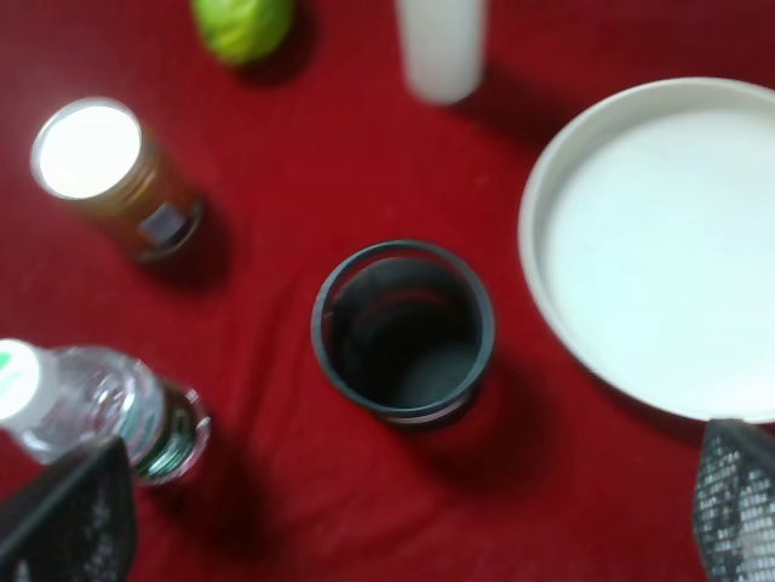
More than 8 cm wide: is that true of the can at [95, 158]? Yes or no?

no

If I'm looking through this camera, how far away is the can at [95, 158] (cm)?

Close to 40.5 cm.

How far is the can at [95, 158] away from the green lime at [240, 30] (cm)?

Around 14.0 cm.

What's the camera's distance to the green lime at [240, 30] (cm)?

About 48.3 cm.

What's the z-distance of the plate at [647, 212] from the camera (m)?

Depth: 0.465 m.

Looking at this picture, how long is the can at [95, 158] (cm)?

10.8 cm, roughly.

